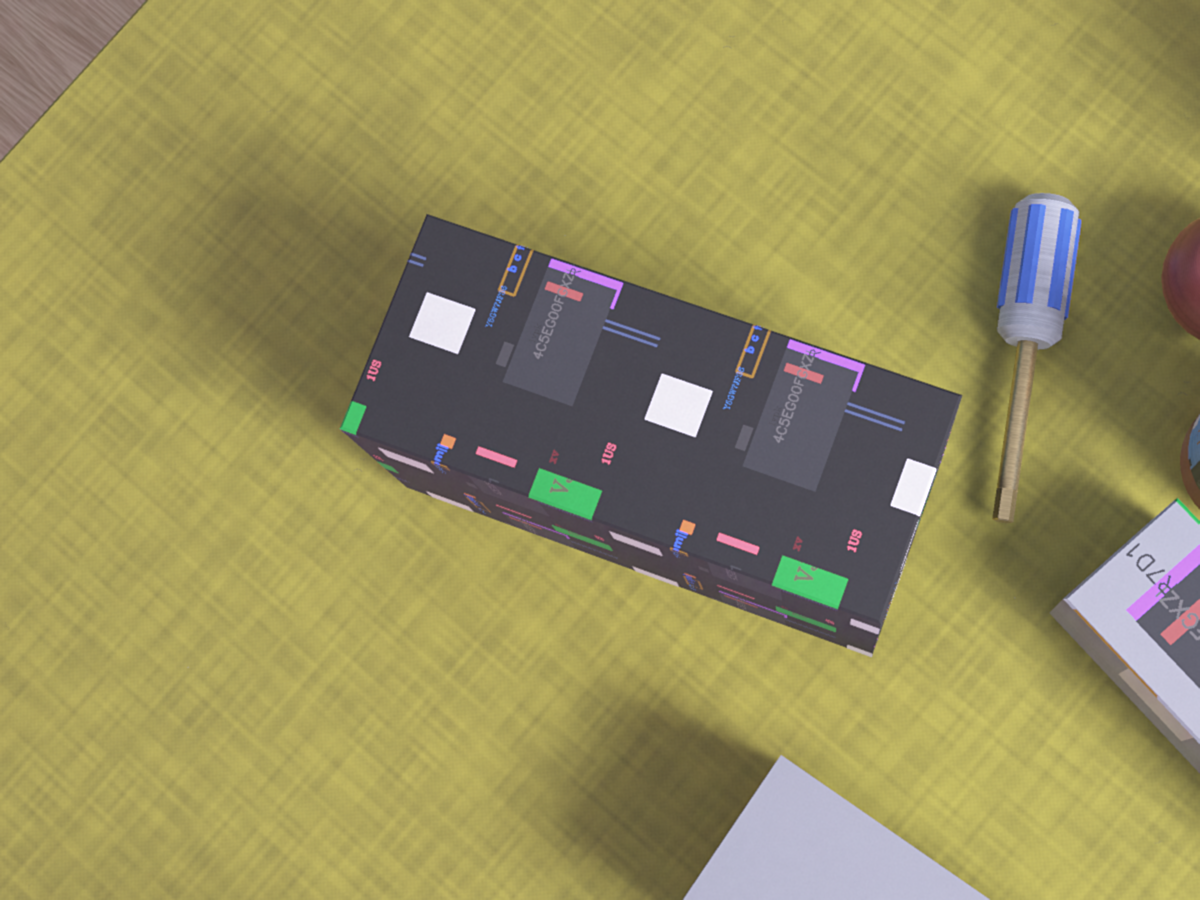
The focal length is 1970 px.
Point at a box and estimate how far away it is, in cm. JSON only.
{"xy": [652, 432], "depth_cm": 54.3}
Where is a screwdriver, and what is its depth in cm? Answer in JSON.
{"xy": [1032, 314], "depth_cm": 61.3}
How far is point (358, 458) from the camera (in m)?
0.649
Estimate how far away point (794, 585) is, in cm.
53.1
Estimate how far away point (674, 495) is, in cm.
53.9
